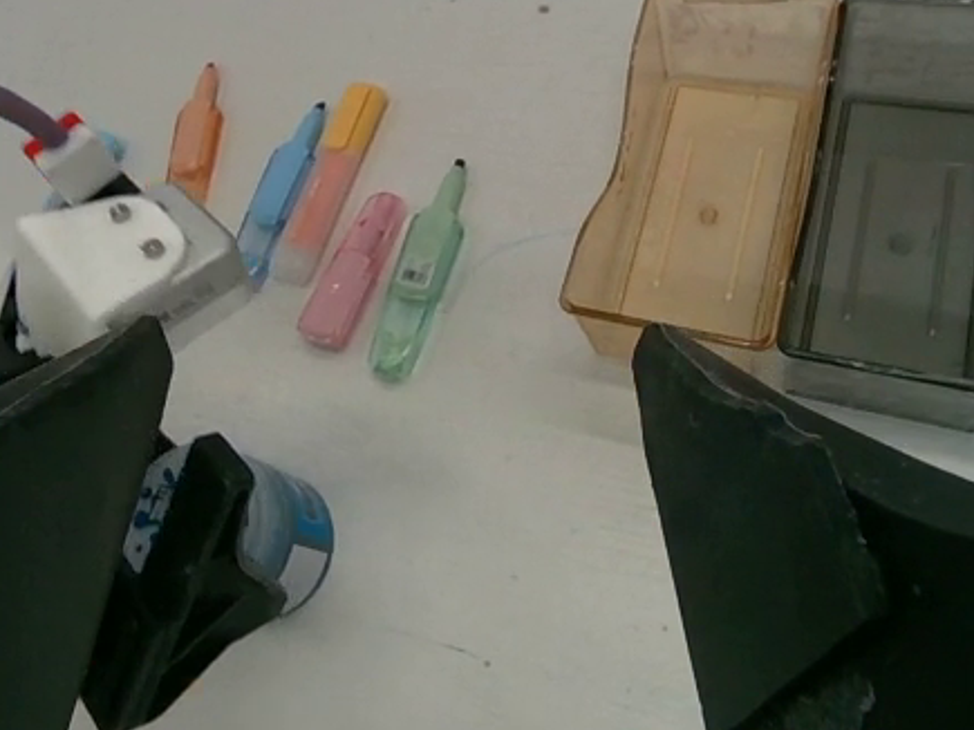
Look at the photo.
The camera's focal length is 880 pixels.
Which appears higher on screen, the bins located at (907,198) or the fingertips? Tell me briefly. The bins located at (907,198) is higher in the image.
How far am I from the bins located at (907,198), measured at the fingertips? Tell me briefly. roughly 12.5 inches
